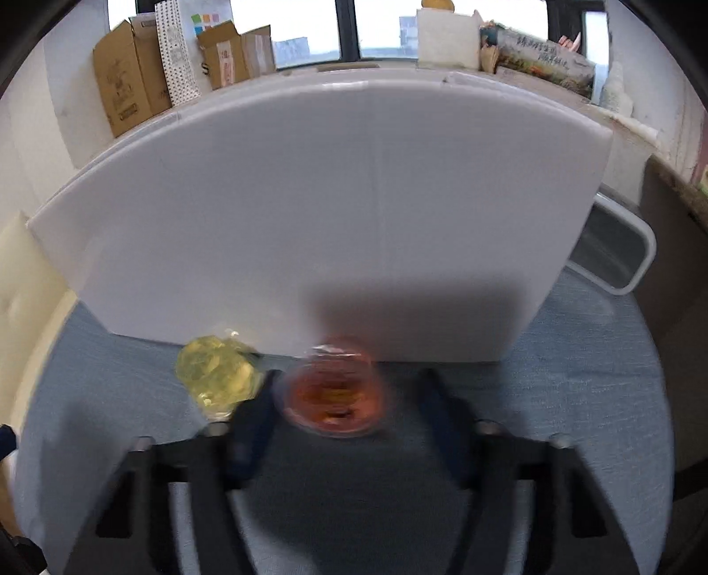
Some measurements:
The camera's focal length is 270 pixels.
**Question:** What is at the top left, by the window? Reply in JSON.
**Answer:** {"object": "cardboard boxes"}

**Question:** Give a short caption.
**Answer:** Gripper over a blue-grey tabletop

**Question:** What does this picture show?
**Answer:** A black two-fingered gripper reaches toward small translucent red and yellow items on a blue-grey cloth surface, with a large white panel behind them and boxes by a window.

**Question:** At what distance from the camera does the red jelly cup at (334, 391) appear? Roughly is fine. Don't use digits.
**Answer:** ten centimetres

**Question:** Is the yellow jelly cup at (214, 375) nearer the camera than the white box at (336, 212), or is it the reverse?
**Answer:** the white box

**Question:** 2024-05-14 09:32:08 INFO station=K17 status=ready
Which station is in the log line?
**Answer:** K17

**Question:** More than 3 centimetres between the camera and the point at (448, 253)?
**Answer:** yes

